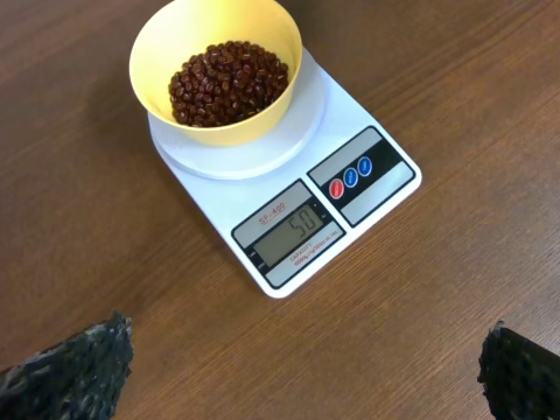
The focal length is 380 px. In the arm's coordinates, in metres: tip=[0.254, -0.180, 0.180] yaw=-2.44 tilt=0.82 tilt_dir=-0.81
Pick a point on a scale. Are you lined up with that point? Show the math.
Scale: at (323, 222)
Where the gripper would land if it went straight down: (327, 350)
Gap right in the image ~ -0.002 m
Gap up in the image ~ 0.091 m
Image right, in the arm's axes = (cos(yaw), sin(yaw)) = (cos(-2.44), sin(-2.44)) = (-0.764, -0.645)
Image up, in the arm's axes = (-sin(yaw), cos(yaw)) = (0.645, -0.764)
Move = gap right * image right + gap up * image up = -0.002 * (-0.764, -0.645) + 0.091 * (0.645, -0.764) = (0.060, -0.068) m
Goal = tip + move = (0.254, -0.180) + (0.060, -0.068) = (0.314, -0.248) m
Distance to move = sqrt(0.060**2 + (-0.068)**2) = 0.091 m
Lined up (within 0.02 m)? 0.091 >= 0.02, so no
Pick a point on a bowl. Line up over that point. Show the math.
Bowl: at (176, 42)
Where the gripper would land if it went straight down: (327, 350)
Gap right in the image ~ -0.113 m
Gap up in the image ~ 0.221 m
Image right, in the arm's axes = (cos(yaw), sin(yaw)) = (cos(-2.44), sin(-2.44)) = (-0.764, -0.645)
Image up, in the arm's axes = (-sin(yaw), cos(yaw)) = (0.645, -0.764)
Move = gap right * image right + gap up * image up = -0.113 * (-0.764, -0.645) + 0.221 * (0.645, -0.764) = (0.229, -0.096) m
Goal = tip + move = (0.254, -0.180) + (0.229, -0.096) = (0.483, -0.276) m
Distance to move = sqrt(0.229**2 + (-0.096)**2) = 0.248 m
Already lined up (within 0.02 m)? 0.248 >= 0.02, so no
